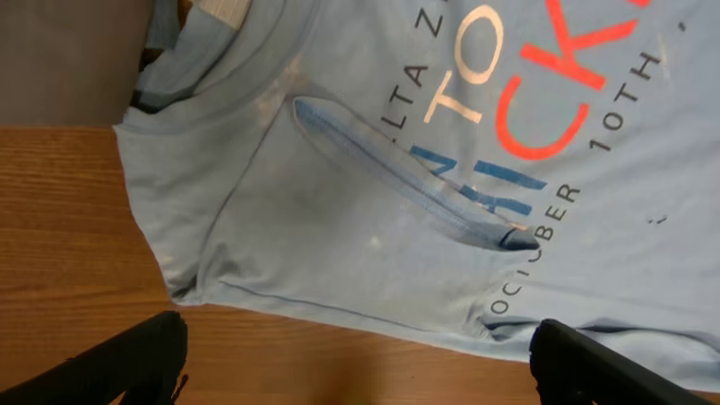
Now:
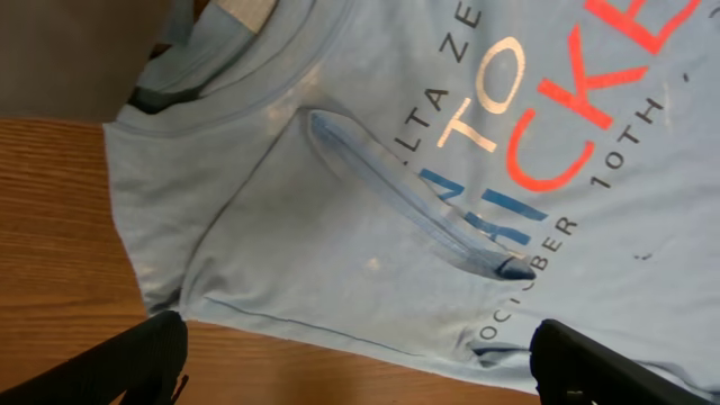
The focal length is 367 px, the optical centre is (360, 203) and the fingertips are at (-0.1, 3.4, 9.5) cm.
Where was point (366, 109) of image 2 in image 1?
[350, 92]
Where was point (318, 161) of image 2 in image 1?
[310, 146]
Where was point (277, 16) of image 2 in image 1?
[254, 10]
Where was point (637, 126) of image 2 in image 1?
[633, 83]
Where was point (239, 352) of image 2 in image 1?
[258, 333]
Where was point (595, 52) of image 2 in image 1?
[578, 10]
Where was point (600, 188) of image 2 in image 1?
[600, 151]
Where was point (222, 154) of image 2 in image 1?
[221, 147]
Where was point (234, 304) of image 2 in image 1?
[248, 287]
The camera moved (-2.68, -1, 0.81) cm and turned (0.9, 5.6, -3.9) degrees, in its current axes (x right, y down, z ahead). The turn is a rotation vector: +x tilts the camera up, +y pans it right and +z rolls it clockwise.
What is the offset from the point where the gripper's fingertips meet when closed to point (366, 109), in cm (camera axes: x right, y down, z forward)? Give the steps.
Match in image 1: (350, 92)
Lens distortion: small
Without the rotation = (350, 92) rotated by (-0.9, -5.6, 3.9) degrees = (321, 96)
Parallax in x = 321 - 366 = -45 px
Pixels from centre = 321 - 360 = -39 px
Depth = (focal length * move right - pixels from centre * move ahead) / parallax = (367 * (-2.68) - (-39) * 0.81) / (-45) = (-983.56 - (-31.59)) / (-45) = -951.97 / (-45) = 21.2 cm
Right of the camera = (x - centre x) * depth / focal length = (366 - 360) * 21.2 / 367 = 0.3 cm
Down from the camera = (y - centre y) * depth / focal length = (109 - 203) * 21.2 / 367 = -5.4 cm
From the fingertips = (right, down, depth) - fingertips = (0.3, -5.4, 21.2) - (-0.1, 3.4, 9.5) = (0.4, -8.8, 11.7) cm
Is that point where the fingertips would close? no
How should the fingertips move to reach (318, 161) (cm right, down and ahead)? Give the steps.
Match in image 1: (310, 146)
Lens distortion: small
Without the rotation = (310, 146) rotated by (-0.9, -5.6, 3.9) degrees = (277, 146)
Parallax in x = 277 - 318 = -41 px
Pixels from centre = 277 - 360 = -83 px
Depth = (focal length * move right - pixels from centre * move ahead) / parallax = (367 * (-2.68) - (-83) * 0.81) / (-41) = (-983.56 - (-67.23)) / (-41) = -916.33 / (-41) = 22.3 cm
Right of the camera = (x - centre x) * depth / focal length = (318 - 360) * 22.3 / 367 = -2.6 cm
Down from the camera = (y - centre y) * depth / focal length = (161 - 203) * 22.3 / 367 = -2.6 cm
From the fingertips = (right, down, depth) - fingertips = (-2.6, -2.6, 22.3) - (-0.1, 3.4, 9.5) = (-2.5, -6.0, 12.8) cm
Is that point where the fingertips would close? no
